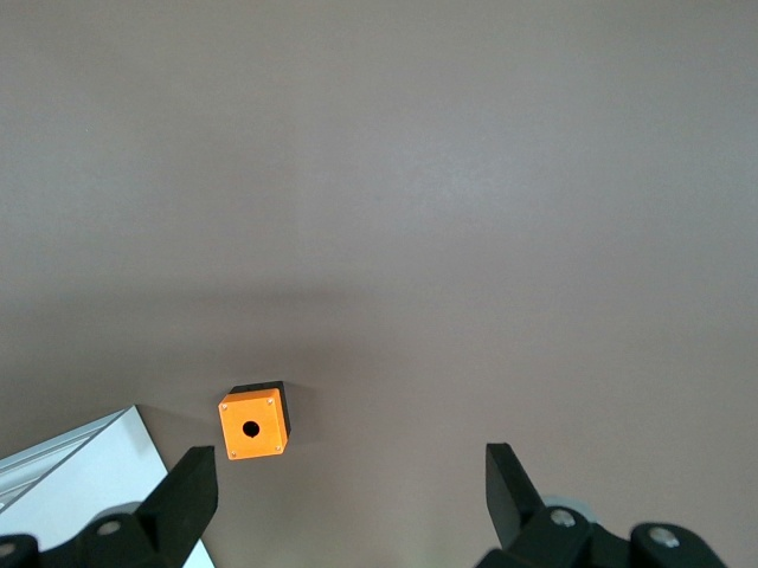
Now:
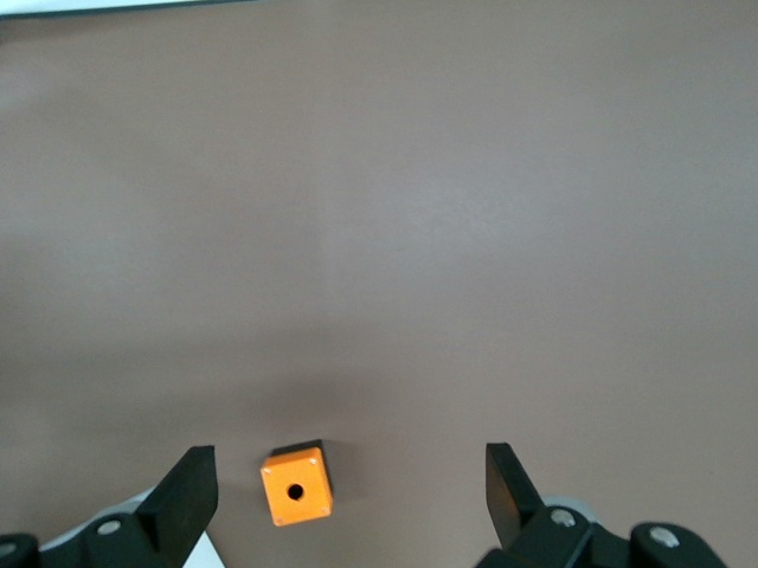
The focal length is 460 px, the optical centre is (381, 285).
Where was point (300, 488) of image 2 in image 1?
[256, 425]
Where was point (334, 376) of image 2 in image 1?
[300, 320]
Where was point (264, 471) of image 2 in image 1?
[222, 406]
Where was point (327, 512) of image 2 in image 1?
[280, 451]
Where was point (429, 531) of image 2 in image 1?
[380, 478]
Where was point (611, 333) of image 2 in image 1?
[580, 303]
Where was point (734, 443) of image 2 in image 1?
[683, 420]
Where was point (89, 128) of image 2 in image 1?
[58, 35]
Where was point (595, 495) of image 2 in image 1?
[544, 457]
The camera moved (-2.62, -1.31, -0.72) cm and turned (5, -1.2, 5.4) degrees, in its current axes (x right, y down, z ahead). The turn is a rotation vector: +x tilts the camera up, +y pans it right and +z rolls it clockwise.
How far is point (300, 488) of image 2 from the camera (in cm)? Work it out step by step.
In image 1: (256, 425)
Lens distortion: small
Corrected for the turn = (256, 425) rotated by (-5, 1.2, -5.4) degrees = (278, 480)
Disparity in x = 278 - 300 = -22 px
Pixels from centre = 278 - 381 = -103 px
Depth = (focal length * move right - pixels from centre * move ahead) / disparity = (460 * (-2.62) - (-103) * (-0.72)) / (-22) = (-1205.2 - 74.16) / (-22) = -1279.36 / (-22) = 58.2 cm
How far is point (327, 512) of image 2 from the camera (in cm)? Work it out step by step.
In image 1: (280, 451)
Lens distortion: small
Corrected for the turn = (280, 451) rotated by (-5, 1.2, -5.4) degrees = (305, 506)
Disparity in x = 305 - 327 = -22 px
Pixels from centre = 305 - 381 = -76 px
Depth = (focal length * move right - pixels from centre * move ahead) / disparity = (460 * (-2.62) - (-76) * (-0.72)) / (-22) = (-1205.2 - 54.72) / (-22) = -1259.92 / (-22) = 57.3 cm
